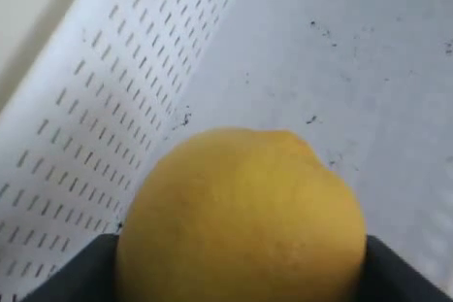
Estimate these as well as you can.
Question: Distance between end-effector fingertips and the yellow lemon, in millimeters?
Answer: ~33 millimeters

